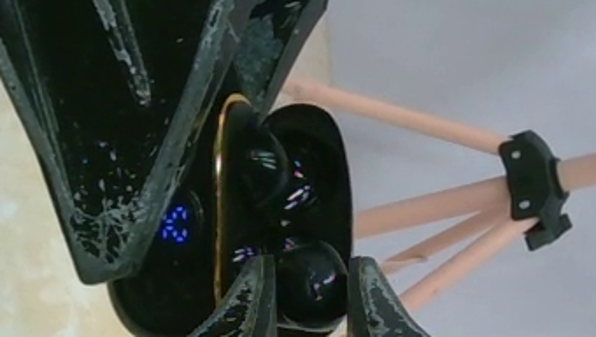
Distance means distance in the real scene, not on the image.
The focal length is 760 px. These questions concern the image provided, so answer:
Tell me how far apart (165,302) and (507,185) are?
13.54 inches

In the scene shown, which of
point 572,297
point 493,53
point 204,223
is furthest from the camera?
point 493,53

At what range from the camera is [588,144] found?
0.671 m

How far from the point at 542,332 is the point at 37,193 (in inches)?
17.13

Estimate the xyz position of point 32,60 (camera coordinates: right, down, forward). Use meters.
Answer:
(-0.052, -0.021, 0.151)

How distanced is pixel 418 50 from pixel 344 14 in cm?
10.8

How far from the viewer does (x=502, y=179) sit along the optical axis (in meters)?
0.466

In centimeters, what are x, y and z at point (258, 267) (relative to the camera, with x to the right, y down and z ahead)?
(-0.7, 1.8, 13.8)

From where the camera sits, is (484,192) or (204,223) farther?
(484,192)

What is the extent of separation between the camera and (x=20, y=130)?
0.494m

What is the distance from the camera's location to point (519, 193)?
455 millimetres

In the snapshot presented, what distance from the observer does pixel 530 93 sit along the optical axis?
2.331 ft

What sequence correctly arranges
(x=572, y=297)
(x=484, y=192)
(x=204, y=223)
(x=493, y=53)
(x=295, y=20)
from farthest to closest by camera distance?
(x=493, y=53), (x=572, y=297), (x=484, y=192), (x=295, y=20), (x=204, y=223)

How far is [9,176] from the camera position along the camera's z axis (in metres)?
0.479

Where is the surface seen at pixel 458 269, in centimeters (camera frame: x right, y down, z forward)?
(9.8, 6.1, 45.5)

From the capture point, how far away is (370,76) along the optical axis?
2.683 feet

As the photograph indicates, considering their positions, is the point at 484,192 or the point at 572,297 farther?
the point at 572,297

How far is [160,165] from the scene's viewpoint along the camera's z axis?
147mm

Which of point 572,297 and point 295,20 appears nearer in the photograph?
point 295,20

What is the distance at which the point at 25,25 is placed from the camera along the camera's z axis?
152 millimetres

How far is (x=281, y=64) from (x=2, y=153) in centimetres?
34.8

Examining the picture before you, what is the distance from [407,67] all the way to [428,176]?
0.119 metres
